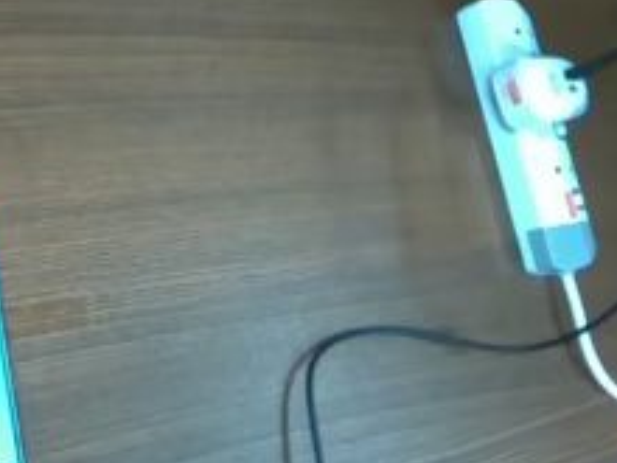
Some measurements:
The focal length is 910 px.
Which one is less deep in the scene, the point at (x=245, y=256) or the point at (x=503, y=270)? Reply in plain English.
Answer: When the point at (x=245, y=256) and the point at (x=503, y=270) are compared by distance to the camera, the closer is the point at (x=245, y=256).
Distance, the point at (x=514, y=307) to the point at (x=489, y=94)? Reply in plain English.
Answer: The direct distance between the point at (x=514, y=307) and the point at (x=489, y=94) works out to 15.3 centimeters.
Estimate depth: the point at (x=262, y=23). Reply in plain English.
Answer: The point at (x=262, y=23) has a depth from the camera of 57.0 centimeters.
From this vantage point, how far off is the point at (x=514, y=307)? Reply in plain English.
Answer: From the lens, the point at (x=514, y=307) is about 65.2 centimeters away.
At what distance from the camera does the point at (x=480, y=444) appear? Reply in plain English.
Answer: The distance from the camera to the point at (x=480, y=444) is 60.5 centimeters.
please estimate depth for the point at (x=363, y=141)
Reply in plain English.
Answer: The distance between the lens and the point at (x=363, y=141) is 60.1 centimeters.
